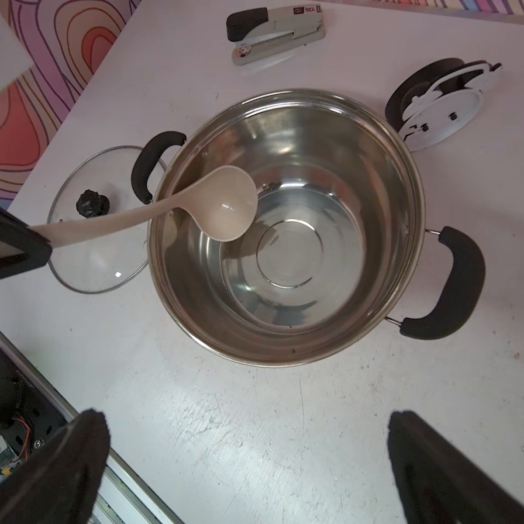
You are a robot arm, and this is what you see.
* **Camera frame vertical offset sign from the gripper's centerline for the steel pot at <370, 158>:** up
* **lateral correction for the spoon at <226, 208>:** left: 0.035 m
* **left-right and up-down from the tool axis to the black-and-white round reel at <442, 103>:** right: 0.197 m and up: 0.089 m
